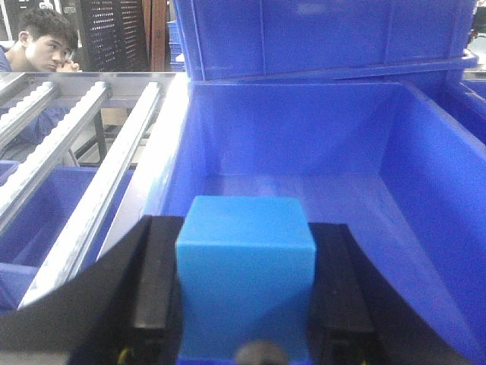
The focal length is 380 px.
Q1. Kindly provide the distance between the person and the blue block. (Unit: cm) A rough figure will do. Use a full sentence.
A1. distance from the person to the blue block is roughly 154 centimetres

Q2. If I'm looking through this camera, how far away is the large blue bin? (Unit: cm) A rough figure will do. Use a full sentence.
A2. The large blue bin appears at a camera distance of 50 centimetres.

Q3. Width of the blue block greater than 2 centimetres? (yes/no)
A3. Yes.

